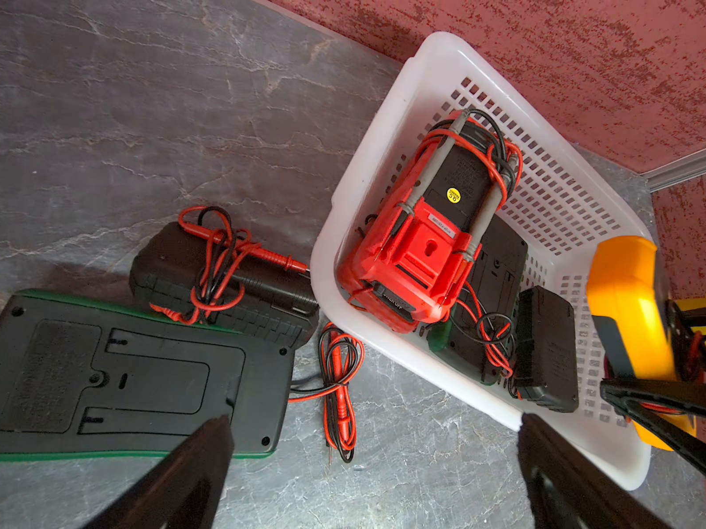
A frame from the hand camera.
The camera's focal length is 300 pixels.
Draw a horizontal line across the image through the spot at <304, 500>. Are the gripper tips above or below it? Above
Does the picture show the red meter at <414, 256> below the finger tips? No
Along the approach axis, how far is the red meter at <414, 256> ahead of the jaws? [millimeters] 127 mm
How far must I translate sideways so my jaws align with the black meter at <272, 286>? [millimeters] Left by 67 mm
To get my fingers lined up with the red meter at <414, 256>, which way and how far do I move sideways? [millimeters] Right by 30 mm
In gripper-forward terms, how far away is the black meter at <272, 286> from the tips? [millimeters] 107 mm
